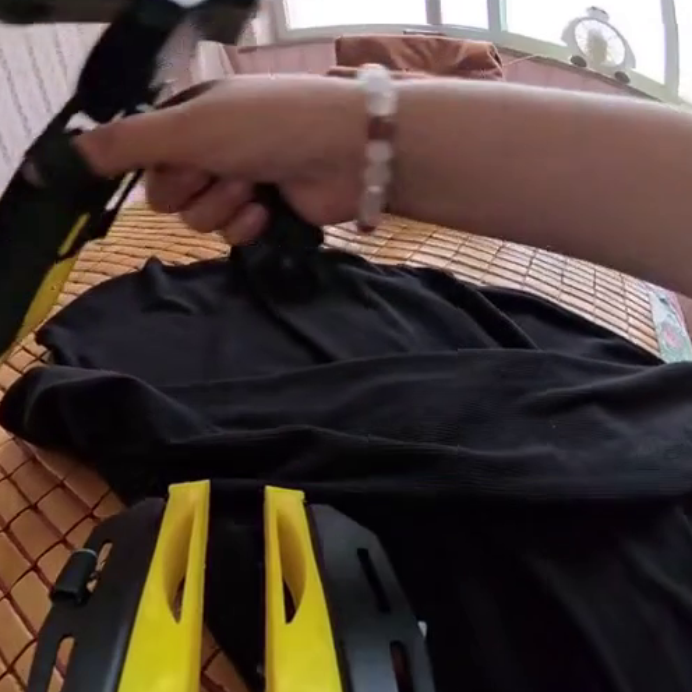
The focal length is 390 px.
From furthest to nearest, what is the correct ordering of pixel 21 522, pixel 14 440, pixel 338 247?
pixel 338 247 → pixel 14 440 → pixel 21 522

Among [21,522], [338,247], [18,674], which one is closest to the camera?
[18,674]

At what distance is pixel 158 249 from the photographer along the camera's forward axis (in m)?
0.533

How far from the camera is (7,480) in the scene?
8.23 inches

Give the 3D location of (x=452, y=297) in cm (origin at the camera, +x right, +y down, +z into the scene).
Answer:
(10.3, -4.9, 39.1)

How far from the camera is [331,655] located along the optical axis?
0.059 m

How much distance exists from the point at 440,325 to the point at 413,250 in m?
0.191

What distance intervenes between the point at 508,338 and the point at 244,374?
23.1 centimetres

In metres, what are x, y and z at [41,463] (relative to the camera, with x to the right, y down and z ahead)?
(-0.228, 0.075, 0.226)

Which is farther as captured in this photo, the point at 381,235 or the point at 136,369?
the point at 381,235

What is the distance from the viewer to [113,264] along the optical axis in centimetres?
50.8

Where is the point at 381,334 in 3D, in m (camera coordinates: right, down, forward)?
(0.030, -0.011, 0.343)

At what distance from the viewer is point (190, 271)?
442 mm

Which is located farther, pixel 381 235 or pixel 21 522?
pixel 381 235

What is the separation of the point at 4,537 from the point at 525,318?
476 millimetres

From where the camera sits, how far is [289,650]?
0.189 feet

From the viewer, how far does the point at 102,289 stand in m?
0.396

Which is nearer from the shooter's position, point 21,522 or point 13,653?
point 13,653

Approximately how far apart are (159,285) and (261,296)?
0.400 ft

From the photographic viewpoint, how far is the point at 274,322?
36.5cm

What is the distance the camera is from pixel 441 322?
1.152 feet

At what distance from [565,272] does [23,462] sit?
25.26 inches
